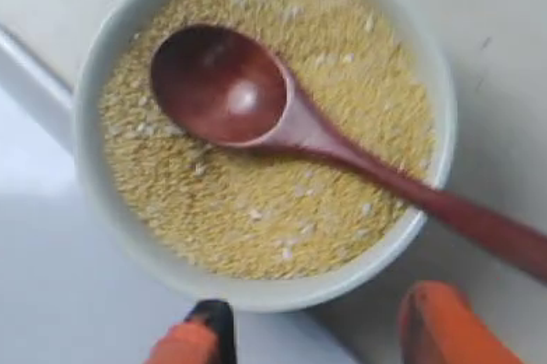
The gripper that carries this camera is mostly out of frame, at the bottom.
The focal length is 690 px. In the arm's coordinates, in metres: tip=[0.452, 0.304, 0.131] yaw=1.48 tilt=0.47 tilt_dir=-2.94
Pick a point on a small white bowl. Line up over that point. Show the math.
Small white bowl: pixel (248, 294)
Spot straight below the gripper: (366, 284)
Error right in the image: about -0.035 m
Error up in the image: about 0.001 m
Image right, in the arm's axes = (cos(yaw), sin(yaw)) = (cos(1.48), sin(1.48)) = (0.091, 0.996)
Image up, in the arm's axes = (-sin(yaw), cos(yaw)) = (-0.996, 0.091)
Move = error right * image right + error up * image up = -0.035 * (0.091, 0.996) + 0.001 * (-0.996, 0.091) = (-0.004, -0.035) m
Target = tip + move = (0.452, 0.304) + (-0.004, -0.035) = (0.448, 0.269) m
Distance to move = sqrt((-0.004)^2 + (-0.035)^2) = 0.035 m
Already lined up (within 0.02 m)? 0.035 >= 0.02, so no
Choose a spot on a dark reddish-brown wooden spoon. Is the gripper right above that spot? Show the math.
Dark reddish-brown wooden spoon: pixel (223, 86)
Spot straight below the gripper: (366, 284)
Error right in the image: about -0.046 m
Error up in the image: about 0.068 m
Image right, in the arm's axes = (cos(yaw), sin(yaw)) = (cos(1.48), sin(1.48)) = (0.091, 0.996)
Image up, in the arm's axes = (-sin(yaw), cos(yaw)) = (-0.996, 0.091)
Move = error right * image right + error up * image up = -0.046 * (0.091, 0.996) + 0.068 * (-0.996, 0.091) = (-0.072, -0.040) m
Target = tip + move = (0.452, 0.304) + (-0.072, -0.040) = (0.380, 0.264) m
Distance to move = sqrt((-0.072)^2 + (-0.040)^2) = 0.082 m
Lined up (within 0.02 m)? 0.082 >= 0.02, so no
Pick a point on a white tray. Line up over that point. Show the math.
White tray: pixel (11, 317)
Spot straight below the gripper: (366, 284)
Error right in the image: about -0.142 m
Error up in the image: about -0.016 m
Image right, in the arm's axes = (cos(yaw), sin(yaw)) = (cos(1.48), sin(1.48)) = (0.091, 0.996)
Image up, in the arm's axes = (-sin(yaw), cos(yaw)) = (-0.996, 0.091)
Move = error right * image right + error up * image up = -0.142 * (0.091, 0.996) + (-0.016) * (-0.996, 0.091) = (0.003, -0.143) m
Target = tip + move = (0.452, 0.304) + (0.003, -0.143) = (0.455, 0.161) m
Distance to move = sqrt(0.003^2 + (-0.143)^2) = 0.143 m
Already lined up (within 0.02 m)? 0.143 >= 0.02, so no
